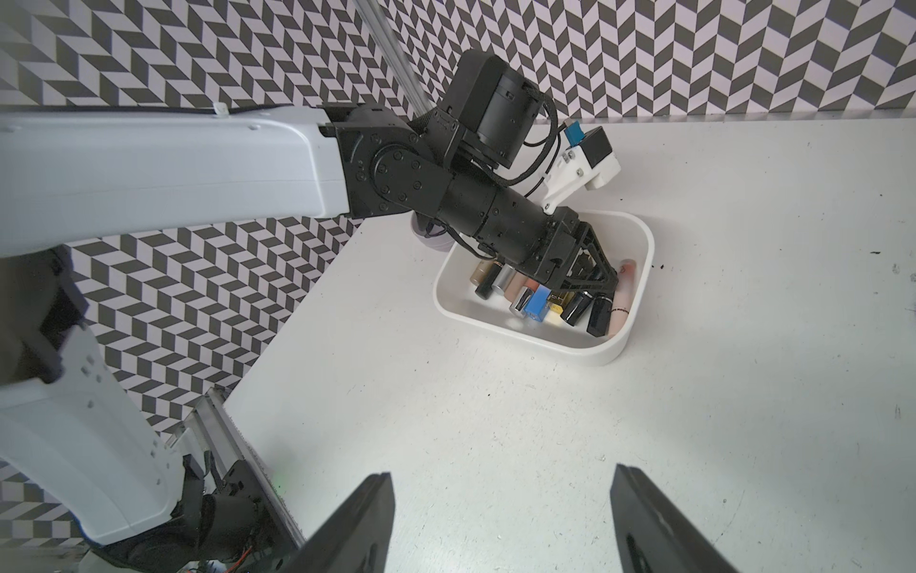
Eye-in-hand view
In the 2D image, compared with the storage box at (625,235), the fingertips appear lower.
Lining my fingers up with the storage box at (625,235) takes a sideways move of 152 millimetres right.
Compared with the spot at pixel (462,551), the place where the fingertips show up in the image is higher.
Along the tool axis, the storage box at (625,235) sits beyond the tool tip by 280 millimetres.
